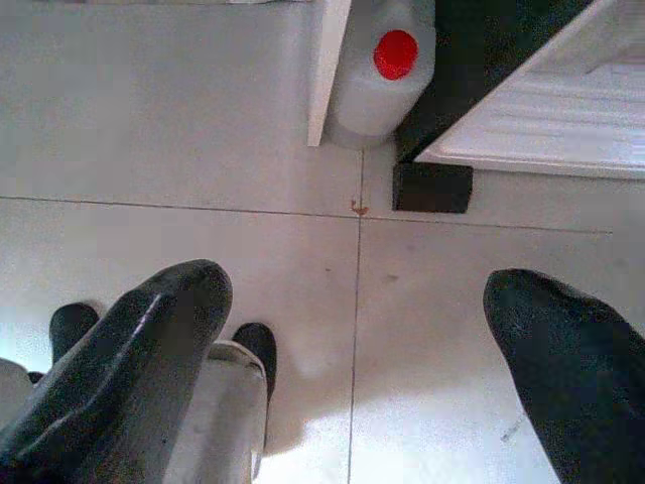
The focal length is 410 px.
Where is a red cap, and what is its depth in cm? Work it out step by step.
Position in the image: (383, 71)
Opposite edges: (377, 46), (414, 64)
Apparent span = sqrt((414 - 377)**2 + (64 - 46)**2) = 41 px
True span ~ 4.3 cm
Distance = focal length * true span / apparent span = 410 * 4.3 / 41 = 43.0 cm
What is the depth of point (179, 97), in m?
0.605
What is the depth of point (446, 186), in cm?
61.0
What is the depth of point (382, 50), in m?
0.400
